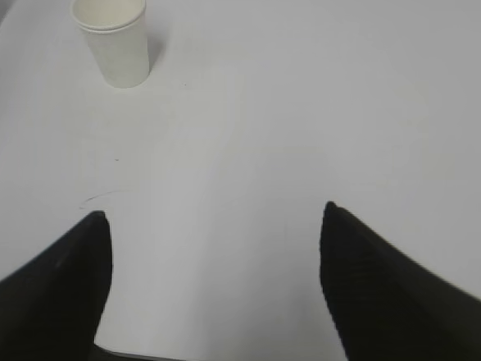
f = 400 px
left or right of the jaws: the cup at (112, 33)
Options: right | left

left

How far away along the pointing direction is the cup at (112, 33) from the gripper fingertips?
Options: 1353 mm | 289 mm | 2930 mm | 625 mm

289 mm

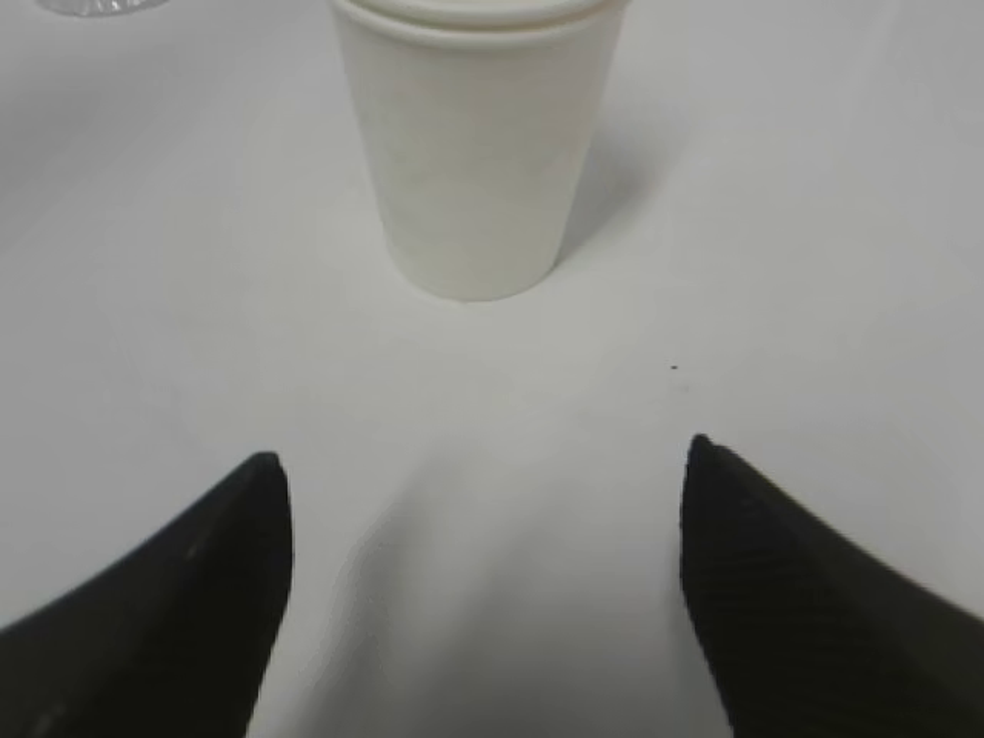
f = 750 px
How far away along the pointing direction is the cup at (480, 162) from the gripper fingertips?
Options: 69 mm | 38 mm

69 mm

